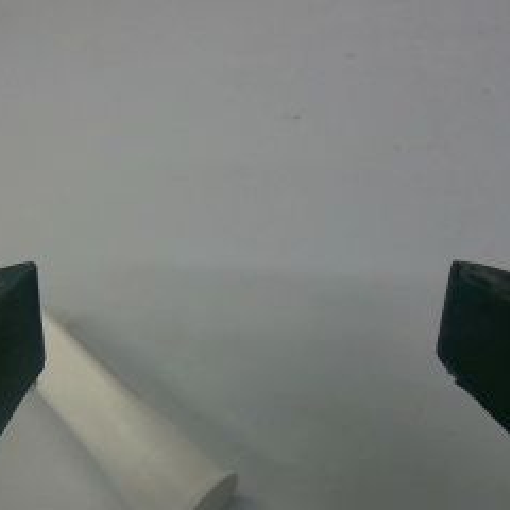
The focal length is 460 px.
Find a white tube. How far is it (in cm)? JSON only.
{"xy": [164, 474], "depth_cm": 12.3}
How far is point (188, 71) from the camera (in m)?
0.258
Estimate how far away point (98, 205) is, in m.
0.215
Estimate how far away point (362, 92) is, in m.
0.219
